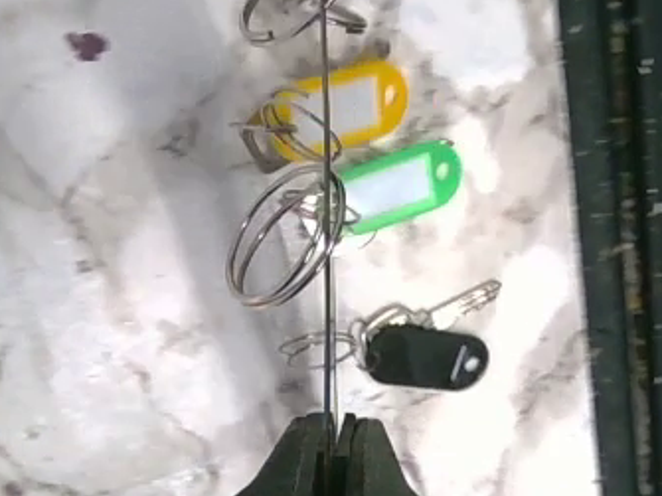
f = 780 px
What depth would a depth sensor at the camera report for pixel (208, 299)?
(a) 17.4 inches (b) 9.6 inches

b

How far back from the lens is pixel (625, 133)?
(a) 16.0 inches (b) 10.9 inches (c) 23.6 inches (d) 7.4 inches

b

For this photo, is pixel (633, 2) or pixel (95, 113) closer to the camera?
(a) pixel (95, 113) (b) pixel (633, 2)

a

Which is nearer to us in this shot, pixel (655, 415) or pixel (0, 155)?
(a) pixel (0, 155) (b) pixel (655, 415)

a

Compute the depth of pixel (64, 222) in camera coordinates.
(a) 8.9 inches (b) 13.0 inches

a

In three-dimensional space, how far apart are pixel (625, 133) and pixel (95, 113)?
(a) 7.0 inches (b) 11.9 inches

a

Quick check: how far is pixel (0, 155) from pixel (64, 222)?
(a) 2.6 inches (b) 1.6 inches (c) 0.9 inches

c

